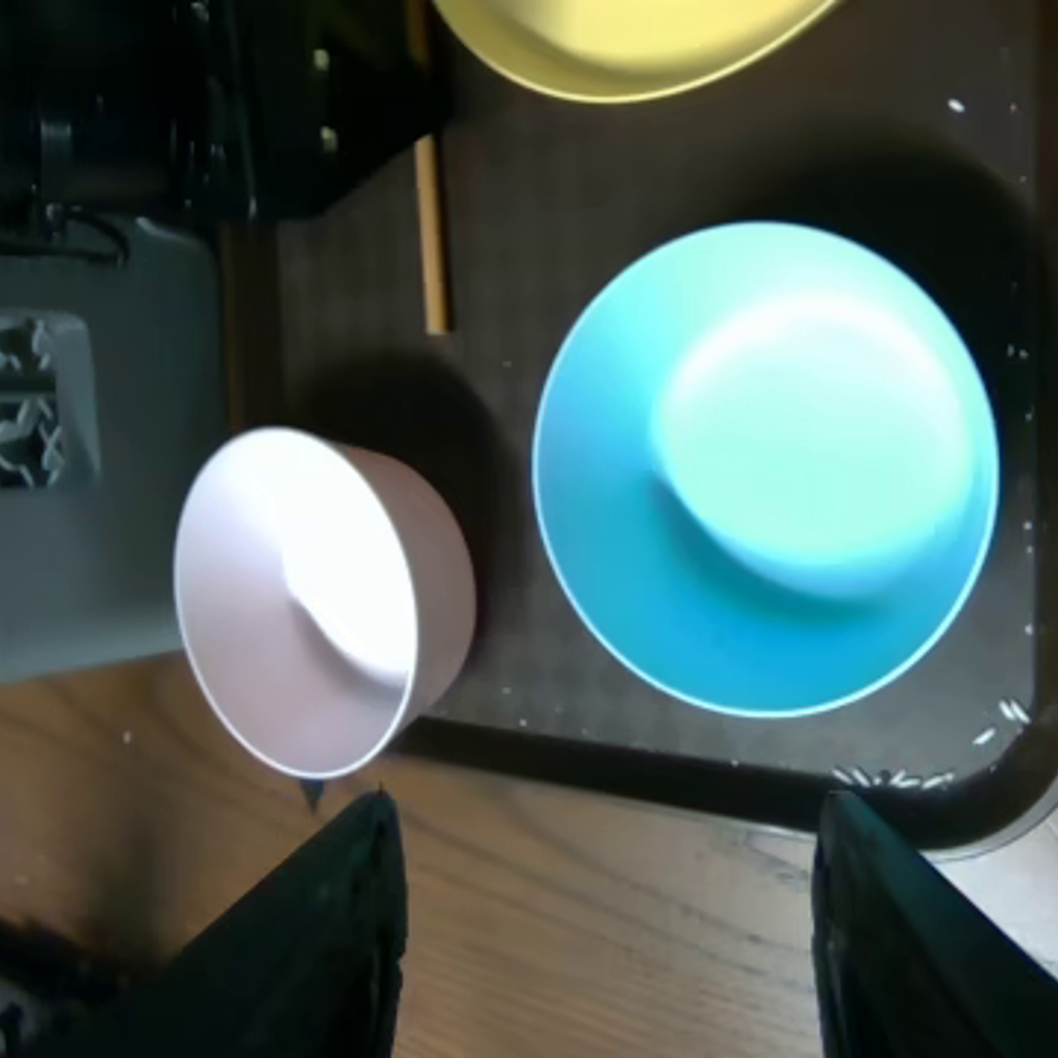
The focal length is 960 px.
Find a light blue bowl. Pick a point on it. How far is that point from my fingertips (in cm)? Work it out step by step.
Where the fingertips would meet: pixel (594, 875), depth ≈ 9.5 cm
Light blue bowl: pixel (765, 430), depth ≈ 26.8 cm
Forward = object depth − fingertip depth = 26.8 − 9.5 = 17.3 cm
Right of the fingertips ≈ 4.8 cm
Down from the fingertips ≈ -6.1 cm
Distance = √(forward² + right² + down²) = √(17.3² + 4.8² + (-6.1)²) = 19.0 cm
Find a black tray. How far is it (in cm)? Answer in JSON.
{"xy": [830, 142], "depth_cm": 25.5}
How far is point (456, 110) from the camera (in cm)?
31.7
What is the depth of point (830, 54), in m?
0.25
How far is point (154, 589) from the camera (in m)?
0.38
